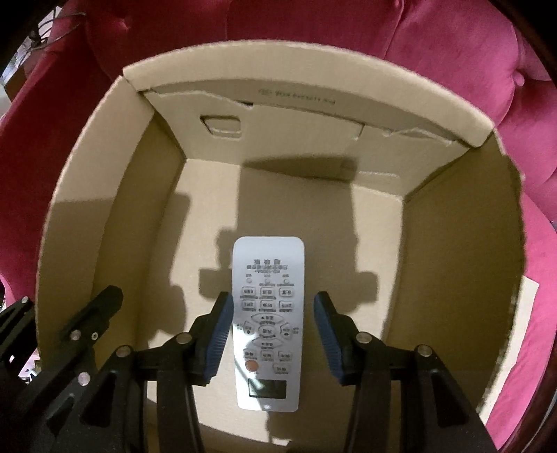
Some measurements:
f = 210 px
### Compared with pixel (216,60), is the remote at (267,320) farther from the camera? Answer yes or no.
Yes.

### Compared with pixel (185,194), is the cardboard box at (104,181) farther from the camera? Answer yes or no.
No.

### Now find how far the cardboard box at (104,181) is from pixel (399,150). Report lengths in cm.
Around 17.7cm.

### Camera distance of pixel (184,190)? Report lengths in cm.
Around 17.9cm.

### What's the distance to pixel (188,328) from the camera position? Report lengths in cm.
Around 15.6cm.

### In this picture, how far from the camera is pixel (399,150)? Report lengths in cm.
Around 10.7cm.

